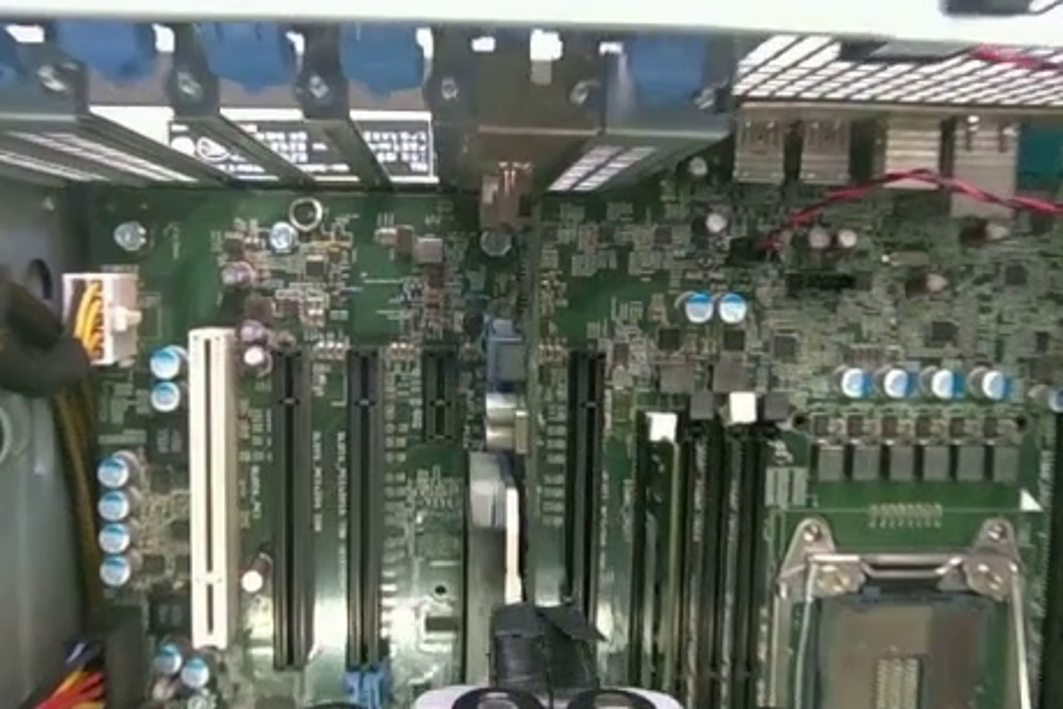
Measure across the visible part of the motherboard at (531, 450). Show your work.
Physical size ≈ 27.5 cm
Edges: (99, 439), (1055, 464)
Apparent size = √((1055 − 99)² + (464 − 439)²) = 956 px
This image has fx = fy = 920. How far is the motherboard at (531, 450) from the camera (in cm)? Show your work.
Distance from the camera = focal length × physical size ÷ apparent size = 920 × 27.5 ÷ 956 = 26.5 cm
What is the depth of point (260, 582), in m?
0.251
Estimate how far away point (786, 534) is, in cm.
26.2
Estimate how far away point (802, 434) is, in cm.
26.1
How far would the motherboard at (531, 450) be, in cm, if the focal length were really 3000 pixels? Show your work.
Distance from the camera = focal length × physical size ÷ apparent size = 3000 × 27.5 ÷ 956 = 86.3 cm
